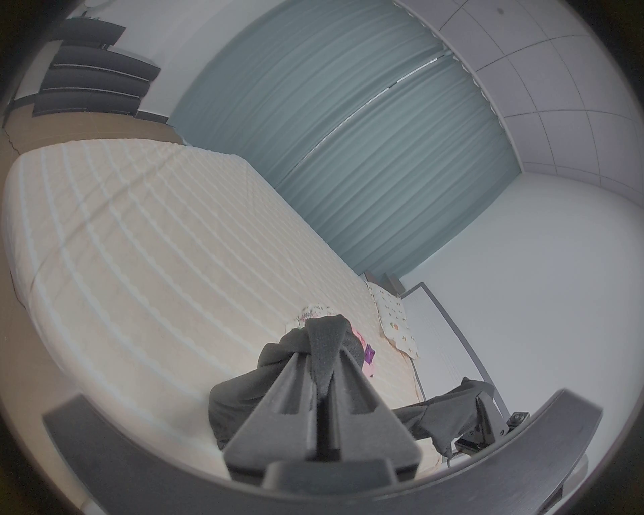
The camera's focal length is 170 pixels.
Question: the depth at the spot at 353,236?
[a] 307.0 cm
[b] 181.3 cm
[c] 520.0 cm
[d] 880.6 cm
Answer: [b]

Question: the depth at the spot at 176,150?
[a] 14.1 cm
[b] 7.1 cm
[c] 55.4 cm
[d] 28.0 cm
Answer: [c]

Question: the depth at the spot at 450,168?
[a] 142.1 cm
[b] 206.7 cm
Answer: [a]

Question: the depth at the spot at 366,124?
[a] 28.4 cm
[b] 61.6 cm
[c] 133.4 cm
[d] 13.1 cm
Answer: [c]

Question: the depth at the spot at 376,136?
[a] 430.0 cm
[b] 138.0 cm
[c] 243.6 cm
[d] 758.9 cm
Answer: [b]

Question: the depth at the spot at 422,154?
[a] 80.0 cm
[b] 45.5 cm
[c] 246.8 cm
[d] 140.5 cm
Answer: [d]

